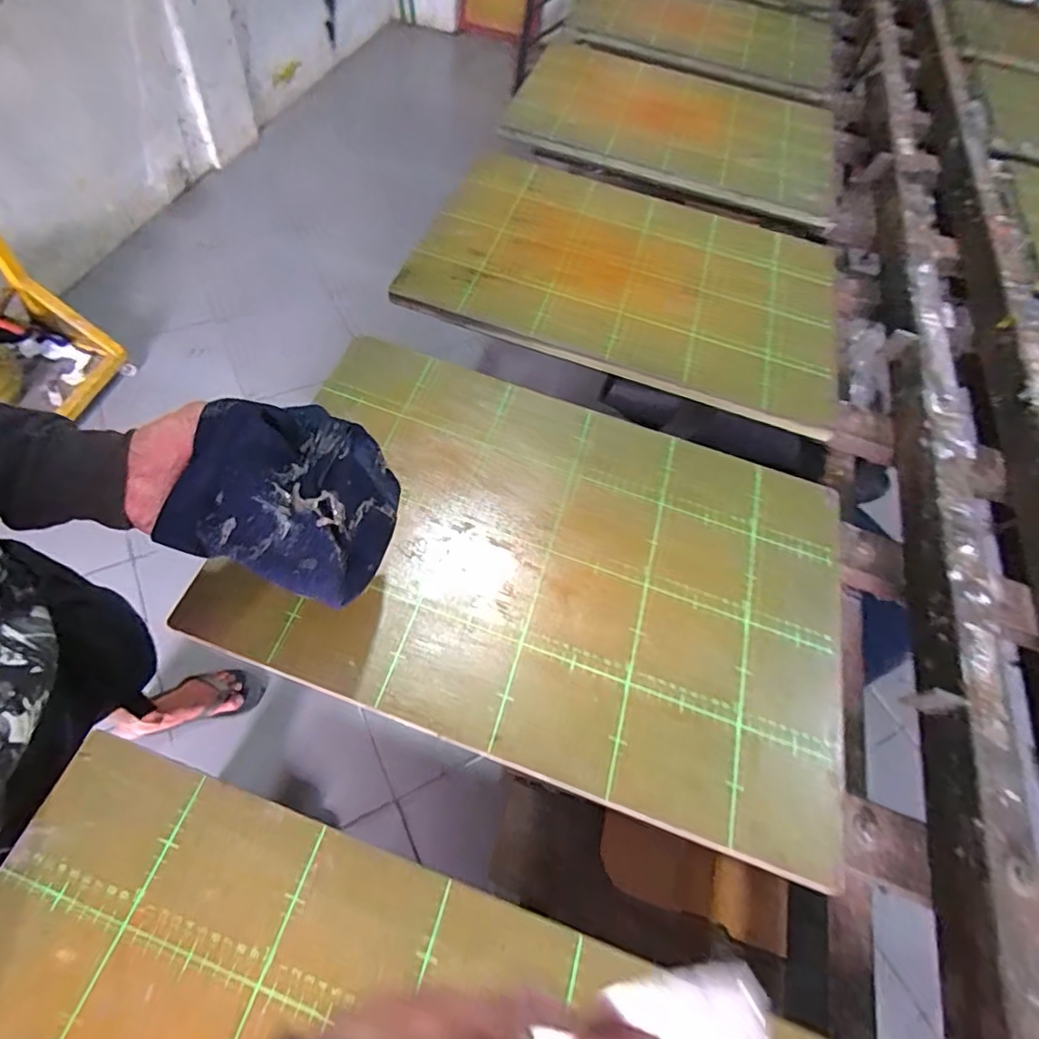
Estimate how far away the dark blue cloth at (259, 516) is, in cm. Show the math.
Edge pixels: (191, 457), (394, 532)
True span ~ 16.2 cm
Span in pixels = sqrt((394 - 191)**2 + (532 - 457)**2) = 216 px
Focal length ~ 570 px
Depth = focal length * true span / span in pixels = 570 * 16.2 / 216 = 42.8 cm
